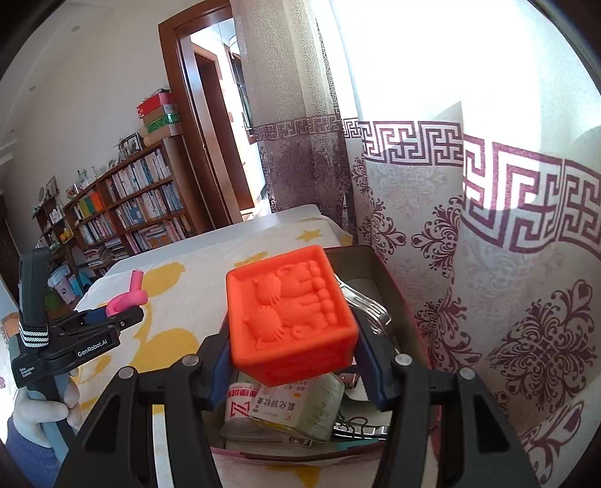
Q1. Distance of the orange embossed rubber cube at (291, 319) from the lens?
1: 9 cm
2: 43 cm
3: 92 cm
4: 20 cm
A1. 1

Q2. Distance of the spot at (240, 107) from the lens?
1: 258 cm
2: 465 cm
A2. 1

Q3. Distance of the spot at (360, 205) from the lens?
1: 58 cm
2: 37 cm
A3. 1

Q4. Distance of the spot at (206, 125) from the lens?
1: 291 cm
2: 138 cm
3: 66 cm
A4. 2

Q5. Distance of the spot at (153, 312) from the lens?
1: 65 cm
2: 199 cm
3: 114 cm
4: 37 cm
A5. 4

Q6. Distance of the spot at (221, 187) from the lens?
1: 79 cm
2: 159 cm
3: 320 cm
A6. 2

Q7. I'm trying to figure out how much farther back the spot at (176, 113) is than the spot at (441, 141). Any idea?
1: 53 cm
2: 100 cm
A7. 2

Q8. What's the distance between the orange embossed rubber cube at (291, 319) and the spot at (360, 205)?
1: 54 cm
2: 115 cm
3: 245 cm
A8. 1

